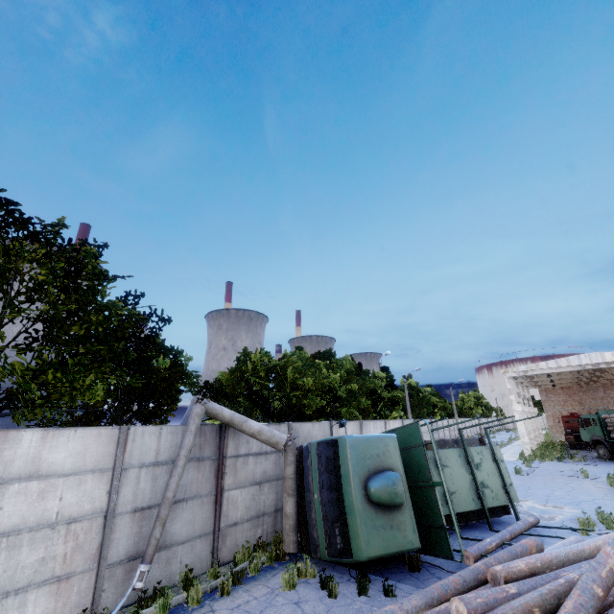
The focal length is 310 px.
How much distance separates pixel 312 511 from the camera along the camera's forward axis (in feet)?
28.6

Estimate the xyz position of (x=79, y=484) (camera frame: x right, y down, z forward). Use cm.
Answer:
(-499, 389, 672)

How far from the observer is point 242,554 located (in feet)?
28.4

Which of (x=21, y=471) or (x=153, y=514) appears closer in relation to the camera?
(x=21, y=471)

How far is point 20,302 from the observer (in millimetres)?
8289

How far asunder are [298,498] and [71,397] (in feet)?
24.9

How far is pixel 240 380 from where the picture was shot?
15.9 meters

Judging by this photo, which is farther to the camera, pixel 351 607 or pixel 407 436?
pixel 407 436

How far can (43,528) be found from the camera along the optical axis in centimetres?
612

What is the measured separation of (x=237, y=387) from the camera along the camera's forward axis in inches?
580

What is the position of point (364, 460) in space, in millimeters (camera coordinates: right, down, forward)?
(1551, 4159, 8344)

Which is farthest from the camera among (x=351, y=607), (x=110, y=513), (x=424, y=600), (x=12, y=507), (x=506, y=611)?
(x=110, y=513)

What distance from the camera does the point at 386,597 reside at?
6844mm

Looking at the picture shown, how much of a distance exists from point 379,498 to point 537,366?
30428 mm

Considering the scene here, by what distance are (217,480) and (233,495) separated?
0.74m

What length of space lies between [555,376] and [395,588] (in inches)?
1500

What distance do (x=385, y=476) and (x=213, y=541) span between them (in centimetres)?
516

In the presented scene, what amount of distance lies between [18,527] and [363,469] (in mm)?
7389

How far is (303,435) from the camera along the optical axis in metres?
12.3

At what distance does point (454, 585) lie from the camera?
5578mm

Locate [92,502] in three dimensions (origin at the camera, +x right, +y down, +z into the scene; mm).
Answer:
(-4761, 4335, 6816)

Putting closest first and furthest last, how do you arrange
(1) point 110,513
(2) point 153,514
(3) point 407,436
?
(1) point 110,513
(2) point 153,514
(3) point 407,436

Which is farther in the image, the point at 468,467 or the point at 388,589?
the point at 468,467
